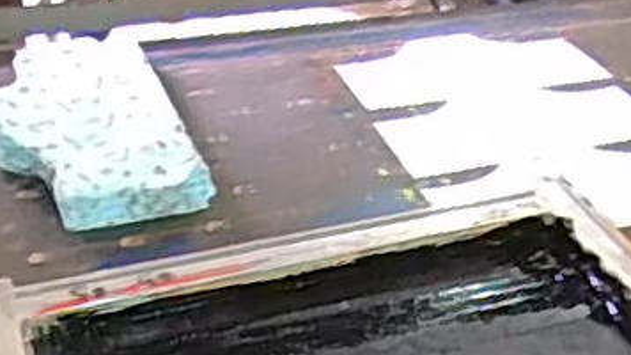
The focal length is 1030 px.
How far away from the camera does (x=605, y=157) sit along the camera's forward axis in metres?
1.101

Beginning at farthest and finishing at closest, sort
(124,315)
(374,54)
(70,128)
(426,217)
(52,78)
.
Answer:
1. (374,54)
2. (52,78)
3. (70,128)
4. (426,217)
5. (124,315)

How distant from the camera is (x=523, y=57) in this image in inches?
51.28

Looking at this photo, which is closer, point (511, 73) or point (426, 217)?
point (426, 217)

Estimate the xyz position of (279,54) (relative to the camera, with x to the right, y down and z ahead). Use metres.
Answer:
(-0.045, -0.152, 1.286)

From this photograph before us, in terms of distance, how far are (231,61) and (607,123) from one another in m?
0.453

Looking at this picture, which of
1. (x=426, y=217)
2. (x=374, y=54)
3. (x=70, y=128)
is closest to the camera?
(x=426, y=217)

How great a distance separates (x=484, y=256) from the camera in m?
0.913

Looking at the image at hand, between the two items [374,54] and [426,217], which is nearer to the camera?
[426,217]

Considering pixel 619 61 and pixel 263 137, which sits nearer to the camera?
pixel 263 137

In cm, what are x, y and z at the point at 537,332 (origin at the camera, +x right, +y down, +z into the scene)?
(18.0, 12.5, 82.4)

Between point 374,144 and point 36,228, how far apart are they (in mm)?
360

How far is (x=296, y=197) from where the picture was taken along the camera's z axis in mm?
1010

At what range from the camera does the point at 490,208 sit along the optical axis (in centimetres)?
94.3

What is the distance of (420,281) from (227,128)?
1.095 feet

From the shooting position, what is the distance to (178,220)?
0.965 meters

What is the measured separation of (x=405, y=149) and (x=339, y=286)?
0.264m

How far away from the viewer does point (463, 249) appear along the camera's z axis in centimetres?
91.9

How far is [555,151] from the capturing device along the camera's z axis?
3.601 ft

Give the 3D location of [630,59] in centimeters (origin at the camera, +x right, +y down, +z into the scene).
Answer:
(41.5, -15.6, 134.3)

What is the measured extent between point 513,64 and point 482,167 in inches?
10.43

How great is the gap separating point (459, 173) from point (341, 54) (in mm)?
313

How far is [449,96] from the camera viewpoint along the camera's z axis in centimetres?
120.5
